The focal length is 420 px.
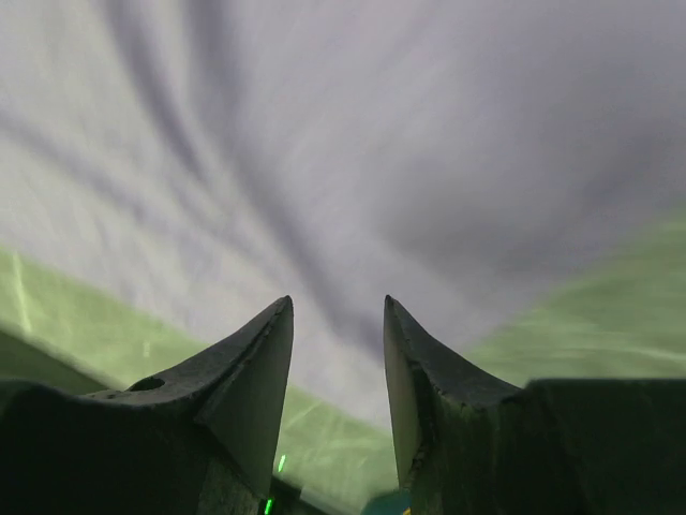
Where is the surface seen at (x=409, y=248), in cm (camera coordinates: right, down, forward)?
(2.7, -0.3, 19.4)

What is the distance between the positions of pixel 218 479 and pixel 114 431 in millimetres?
31

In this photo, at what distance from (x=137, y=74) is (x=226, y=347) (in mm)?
129

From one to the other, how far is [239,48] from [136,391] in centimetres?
12.9

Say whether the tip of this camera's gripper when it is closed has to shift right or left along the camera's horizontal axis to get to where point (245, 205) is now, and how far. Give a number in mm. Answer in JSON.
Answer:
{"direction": "left", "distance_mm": 44}

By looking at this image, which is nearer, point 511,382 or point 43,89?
point 43,89

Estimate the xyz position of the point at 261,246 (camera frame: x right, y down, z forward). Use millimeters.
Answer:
(-45, -5, 211)

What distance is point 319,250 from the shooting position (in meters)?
0.20

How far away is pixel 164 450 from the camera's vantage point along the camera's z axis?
53 mm

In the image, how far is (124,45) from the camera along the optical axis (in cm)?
16.0

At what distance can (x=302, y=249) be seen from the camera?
207 mm

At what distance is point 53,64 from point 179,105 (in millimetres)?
55

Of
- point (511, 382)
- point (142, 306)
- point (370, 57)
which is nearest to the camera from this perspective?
point (370, 57)

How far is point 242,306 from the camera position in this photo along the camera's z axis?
24.2cm

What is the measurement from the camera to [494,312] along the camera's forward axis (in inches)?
8.22

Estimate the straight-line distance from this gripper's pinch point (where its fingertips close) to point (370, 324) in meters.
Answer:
0.09

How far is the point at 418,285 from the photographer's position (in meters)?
0.21

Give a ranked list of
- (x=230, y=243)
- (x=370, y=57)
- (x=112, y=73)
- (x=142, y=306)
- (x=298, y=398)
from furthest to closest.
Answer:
1. (x=298, y=398)
2. (x=142, y=306)
3. (x=230, y=243)
4. (x=112, y=73)
5. (x=370, y=57)

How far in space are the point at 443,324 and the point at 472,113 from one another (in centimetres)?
11.1

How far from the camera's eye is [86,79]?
0.17 m

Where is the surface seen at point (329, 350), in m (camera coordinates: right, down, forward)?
(-0.013, 0.056, 0.251)

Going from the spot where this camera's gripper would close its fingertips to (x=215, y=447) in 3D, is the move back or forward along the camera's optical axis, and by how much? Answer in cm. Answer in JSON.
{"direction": "back", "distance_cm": 8.0}

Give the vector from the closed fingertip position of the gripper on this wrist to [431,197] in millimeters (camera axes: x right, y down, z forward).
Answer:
(39, -42, 27)

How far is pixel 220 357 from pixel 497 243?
13.3 centimetres

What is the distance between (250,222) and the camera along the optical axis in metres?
0.20

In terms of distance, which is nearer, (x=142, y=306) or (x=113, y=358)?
(x=142, y=306)

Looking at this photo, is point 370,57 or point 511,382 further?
point 511,382
